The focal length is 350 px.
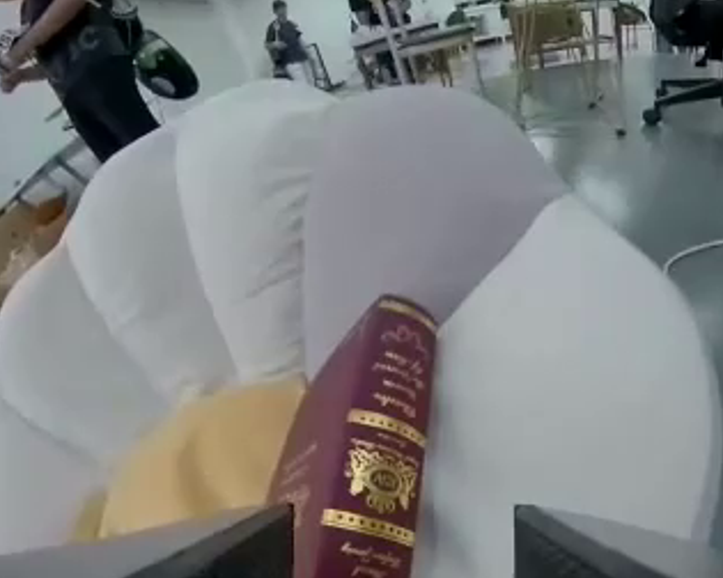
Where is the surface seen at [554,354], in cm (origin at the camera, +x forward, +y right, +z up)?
(18.2, 11.3, -3.7)

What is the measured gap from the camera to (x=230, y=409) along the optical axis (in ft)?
1.233

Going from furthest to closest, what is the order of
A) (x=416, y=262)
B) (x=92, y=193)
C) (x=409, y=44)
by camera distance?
1. (x=409, y=44)
2. (x=92, y=193)
3. (x=416, y=262)

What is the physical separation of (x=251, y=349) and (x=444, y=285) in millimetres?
261

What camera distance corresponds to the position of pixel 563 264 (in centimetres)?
20.4

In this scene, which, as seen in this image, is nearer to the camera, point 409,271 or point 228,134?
point 409,271

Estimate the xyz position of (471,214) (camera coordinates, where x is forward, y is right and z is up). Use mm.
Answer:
(248, 80, 57)

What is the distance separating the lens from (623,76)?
163.4 centimetres

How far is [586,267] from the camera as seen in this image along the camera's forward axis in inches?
7.63

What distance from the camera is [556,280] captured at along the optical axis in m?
0.202

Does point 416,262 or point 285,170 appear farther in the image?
point 285,170

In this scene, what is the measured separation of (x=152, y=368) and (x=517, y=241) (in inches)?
18.63

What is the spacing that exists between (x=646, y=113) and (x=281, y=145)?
4.636 feet

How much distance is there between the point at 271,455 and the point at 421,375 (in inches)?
7.65

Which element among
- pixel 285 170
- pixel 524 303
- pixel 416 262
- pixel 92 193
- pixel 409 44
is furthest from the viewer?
pixel 409 44

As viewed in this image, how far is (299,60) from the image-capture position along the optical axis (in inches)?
170.39

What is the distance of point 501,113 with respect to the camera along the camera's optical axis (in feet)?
0.900

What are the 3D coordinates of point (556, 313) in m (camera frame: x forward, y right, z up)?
(0.193, 0.120, -0.013)

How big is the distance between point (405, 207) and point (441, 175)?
3.8 centimetres

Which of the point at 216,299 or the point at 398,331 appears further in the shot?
the point at 216,299

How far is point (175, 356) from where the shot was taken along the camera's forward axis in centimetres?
43.7

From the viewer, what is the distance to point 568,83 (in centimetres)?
174.1

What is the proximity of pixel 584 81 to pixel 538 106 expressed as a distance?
0.596 meters
